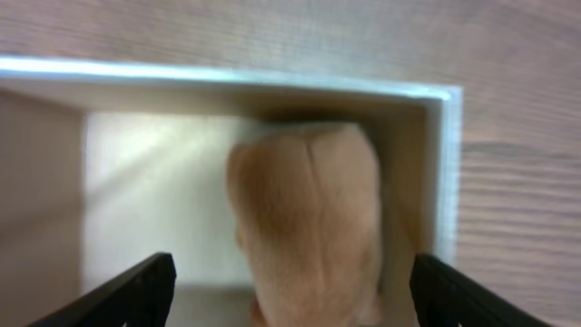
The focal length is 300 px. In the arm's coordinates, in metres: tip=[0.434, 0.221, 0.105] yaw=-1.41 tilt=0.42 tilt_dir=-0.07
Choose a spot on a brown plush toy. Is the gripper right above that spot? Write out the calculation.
Brown plush toy: pixel (303, 178)
Spot straight below the gripper: (279, 237)
Offset right in the picture ≈ 0.011 m
Offset up in the picture ≈ 0.028 m
Picture right, in the arm's axes = (cos(yaw), sin(yaw)) = (cos(-1.41), sin(-1.41)) = (0.160, -0.987)
Picture up, in the arm's axes = (-sin(yaw), cos(yaw)) = (0.987, 0.160)
Move = offset right × picture right + offset up × picture up = 0.011 × (0.160, -0.987) + 0.028 × (0.987, 0.160) = (0.029, -0.006) m
New position = tip + move = (0.434, 0.221) + (0.029, -0.006) = (0.463, 0.215) m
Length of the move = √(0.029² + (-0.006)²) = 0.030 m
Lined up (within 0.02 m)? 0.030 ≥ 0.02, so no
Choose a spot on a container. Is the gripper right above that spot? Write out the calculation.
Container: pixel (122, 132)
Spot straight below the gripper: (279, 237)
Offset right in the picture ≈ -0.101 m
Offset up in the picture ≈ 0.054 m
Picture right, in the arm's axes = (cos(yaw), sin(yaw)) = (cos(-1.41), sin(-1.41)) = (0.160, -0.987)
Picture up, in the arm's axes = (-sin(yaw), cos(yaw)) = (0.987, 0.160)
Move = offset right × picture right + offset up × picture up = -0.101 × (0.160, -0.987) + 0.054 × (0.987, 0.160) = (0.037, 0.108) m
New position = tip + move = (0.434, 0.221) + (0.037, 0.108) = (0.471, 0.329) m
Length of the move = √(0.037² + 0.108²) = 0.114 m
Lined up (within 0.02 m)? 0.114 ≥ 0.02, so no
